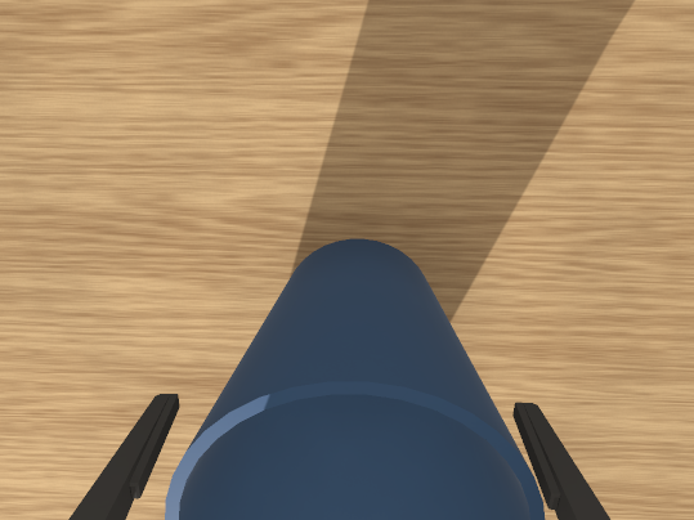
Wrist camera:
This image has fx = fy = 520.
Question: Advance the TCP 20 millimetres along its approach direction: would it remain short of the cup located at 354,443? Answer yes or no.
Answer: Yes.

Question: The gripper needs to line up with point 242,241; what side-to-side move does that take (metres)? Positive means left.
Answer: 0.040

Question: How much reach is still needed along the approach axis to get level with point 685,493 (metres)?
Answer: 0.067

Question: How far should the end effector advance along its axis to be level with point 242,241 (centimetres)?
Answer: 7.4

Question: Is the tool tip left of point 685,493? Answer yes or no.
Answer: Yes.

